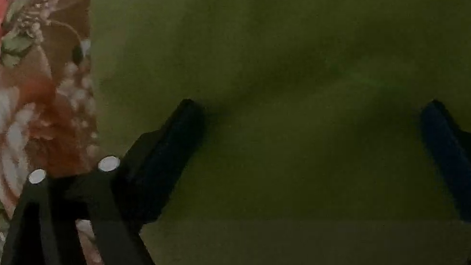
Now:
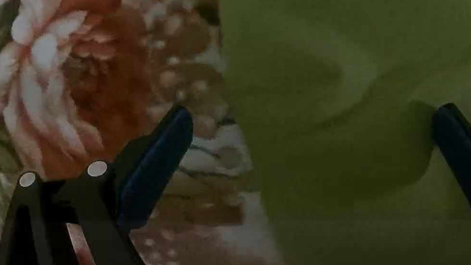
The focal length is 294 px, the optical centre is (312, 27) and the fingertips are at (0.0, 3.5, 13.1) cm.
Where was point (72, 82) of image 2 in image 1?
[32, 159]
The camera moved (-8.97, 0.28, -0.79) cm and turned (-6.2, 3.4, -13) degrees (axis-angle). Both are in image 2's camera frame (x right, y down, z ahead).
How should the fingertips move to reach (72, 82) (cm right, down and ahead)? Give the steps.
Match in image 1: (32, 159)
Lens distortion: too large to triangulate
Depth by eye ~ 12.7 cm
Right of the camera ~ -14.1 cm
Down from the camera ~ 3.2 cm
From the fingertips = (right, down, depth) - fingertips = (-14.1, 3.2, 12.7) - (0.0, 3.5, 13.1) = (-14.1, -0.3, -0.4) cm
Between the fingers? no
